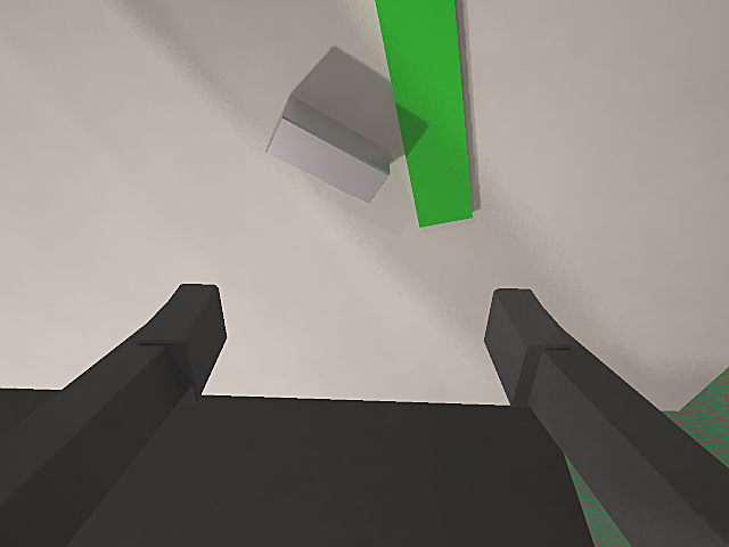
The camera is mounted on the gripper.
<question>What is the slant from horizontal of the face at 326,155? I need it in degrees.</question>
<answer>0 degrees</answer>
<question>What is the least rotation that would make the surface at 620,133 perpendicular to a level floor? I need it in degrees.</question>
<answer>90 degrees</answer>
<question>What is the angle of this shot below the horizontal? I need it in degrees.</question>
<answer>46 degrees</answer>
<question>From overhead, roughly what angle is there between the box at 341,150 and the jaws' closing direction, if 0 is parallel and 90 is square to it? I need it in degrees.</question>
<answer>29 degrees</answer>
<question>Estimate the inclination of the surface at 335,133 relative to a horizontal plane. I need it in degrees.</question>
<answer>90 degrees</answer>
